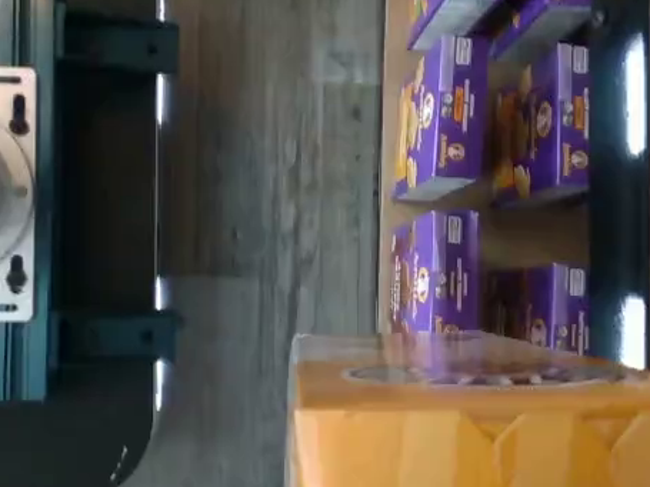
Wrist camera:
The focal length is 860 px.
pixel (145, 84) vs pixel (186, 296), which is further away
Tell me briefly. That would be pixel (186, 296).
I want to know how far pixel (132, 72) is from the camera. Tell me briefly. 0.707m from the camera.
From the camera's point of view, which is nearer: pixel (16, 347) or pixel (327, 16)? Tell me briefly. Pixel (16, 347), by the look of it.
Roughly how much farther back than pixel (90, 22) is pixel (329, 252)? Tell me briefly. Depth difference is 0.387m.
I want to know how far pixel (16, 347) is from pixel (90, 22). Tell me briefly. About 0.263m, straight-line.
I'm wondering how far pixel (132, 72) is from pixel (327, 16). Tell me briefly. I get 0.452m.
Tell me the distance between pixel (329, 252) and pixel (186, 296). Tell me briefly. Approximately 0.185m.
